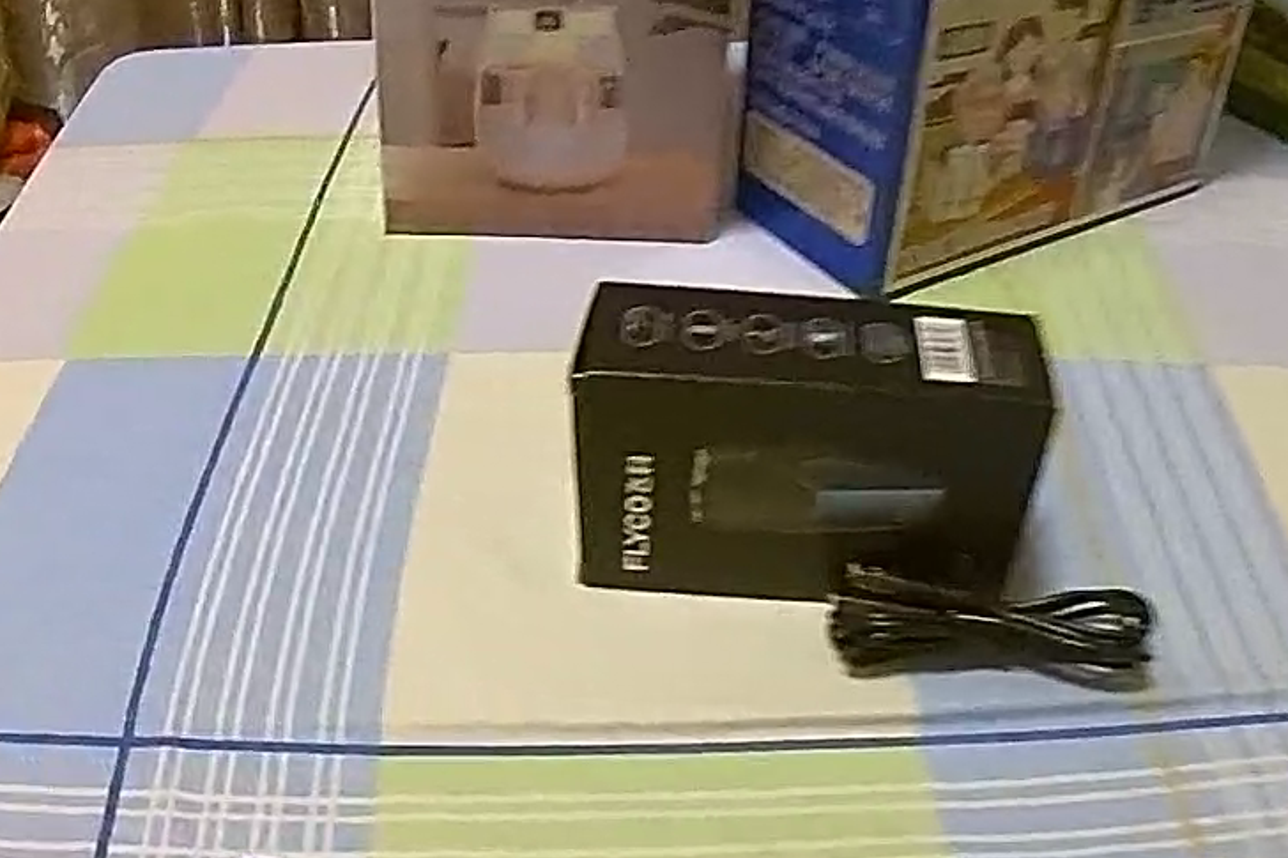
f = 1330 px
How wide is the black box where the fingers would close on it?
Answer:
roughly 8.8 centimetres
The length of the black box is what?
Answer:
Looks like 12.6 centimetres.
